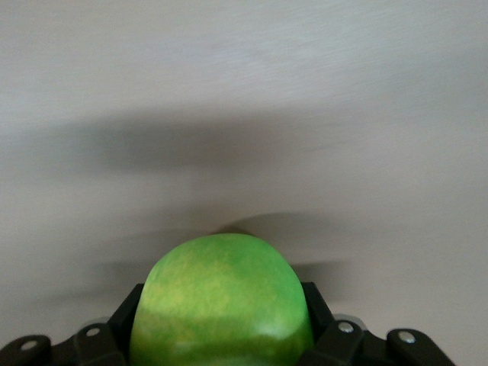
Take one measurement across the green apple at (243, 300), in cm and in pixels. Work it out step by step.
Actual span ≈ 6.9 cm
Edges: (140, 300), (305, 300)
Apparent span = 305 − 140 = 165 px
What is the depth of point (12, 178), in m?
0.15
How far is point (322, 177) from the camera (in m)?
0.15
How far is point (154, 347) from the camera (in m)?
0.10
